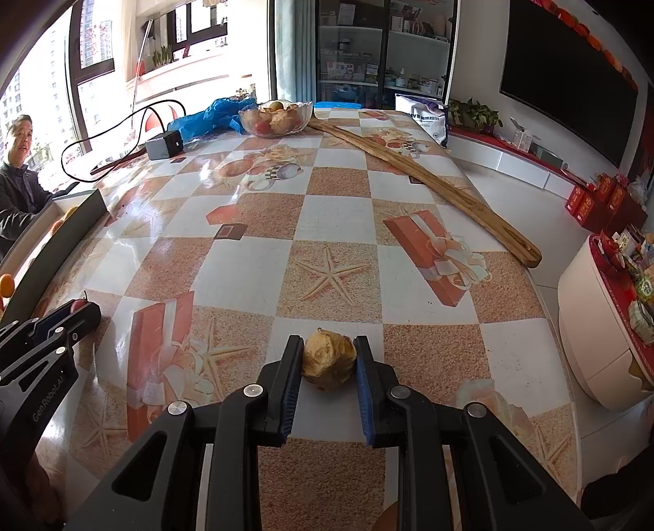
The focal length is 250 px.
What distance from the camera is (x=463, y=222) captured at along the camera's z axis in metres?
0.20

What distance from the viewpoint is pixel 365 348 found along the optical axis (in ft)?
0.34

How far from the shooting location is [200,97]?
4.132ft

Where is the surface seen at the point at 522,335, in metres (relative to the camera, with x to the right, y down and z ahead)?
(0.125, 0.037, 0.125)

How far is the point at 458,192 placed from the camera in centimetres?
21.7

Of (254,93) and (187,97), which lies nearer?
(254,93)

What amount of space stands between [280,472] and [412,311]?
0.11 meters

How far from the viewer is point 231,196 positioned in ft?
0.73

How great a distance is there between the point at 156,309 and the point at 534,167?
234.0 centimetres

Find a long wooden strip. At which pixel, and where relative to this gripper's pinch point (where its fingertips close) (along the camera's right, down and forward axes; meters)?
[429,180], offset (0.103, -0.139, 0.105)

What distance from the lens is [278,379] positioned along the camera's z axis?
0.08m

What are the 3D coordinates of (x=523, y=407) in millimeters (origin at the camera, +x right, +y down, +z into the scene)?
(108, 72, 96)

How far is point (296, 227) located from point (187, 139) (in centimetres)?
34.7

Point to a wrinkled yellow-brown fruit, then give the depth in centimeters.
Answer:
[329,362], 9.7 centimeters

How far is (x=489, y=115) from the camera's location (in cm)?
134.4

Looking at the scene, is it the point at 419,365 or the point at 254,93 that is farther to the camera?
the point at 254,93

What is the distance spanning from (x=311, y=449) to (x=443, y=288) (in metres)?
0.12

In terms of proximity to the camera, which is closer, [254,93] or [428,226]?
[428,226]

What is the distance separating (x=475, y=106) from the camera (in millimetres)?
1347
